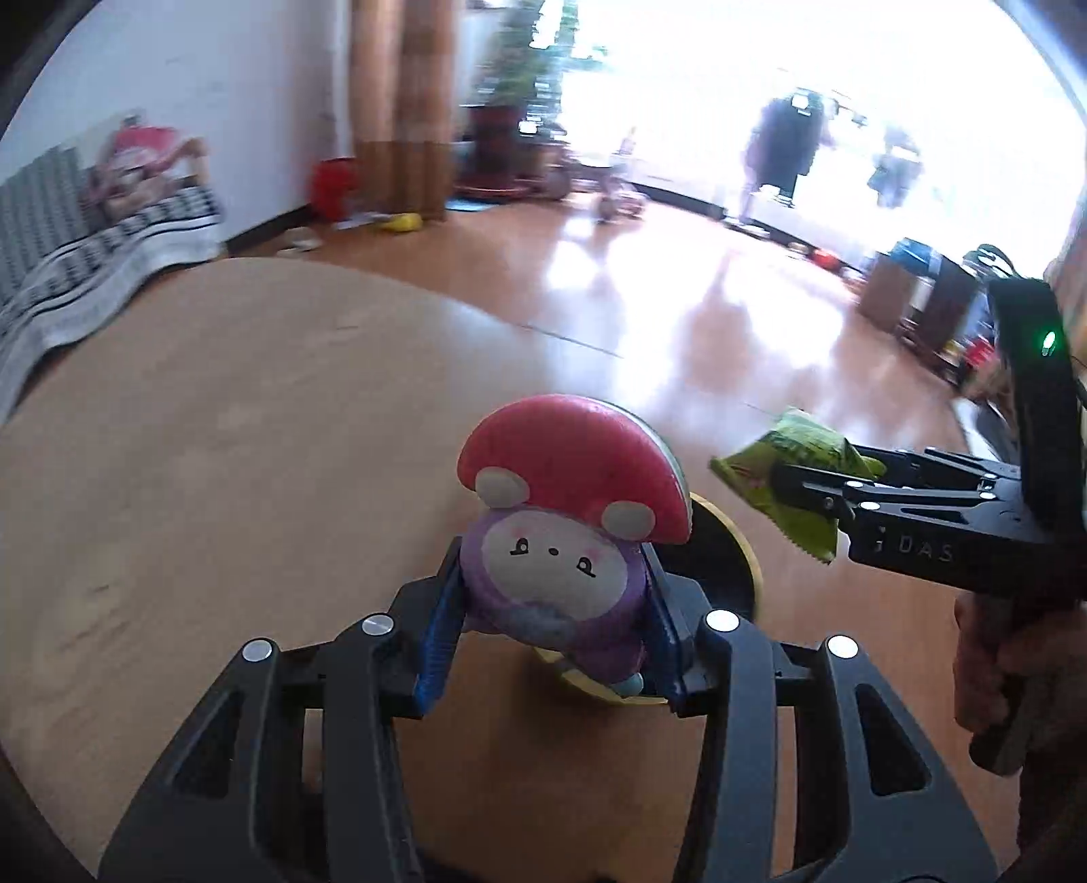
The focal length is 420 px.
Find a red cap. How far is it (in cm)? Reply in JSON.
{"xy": [579, 458], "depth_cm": 9.0}
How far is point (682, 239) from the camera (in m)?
2.016
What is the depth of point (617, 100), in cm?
216.0
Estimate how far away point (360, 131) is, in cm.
149.4
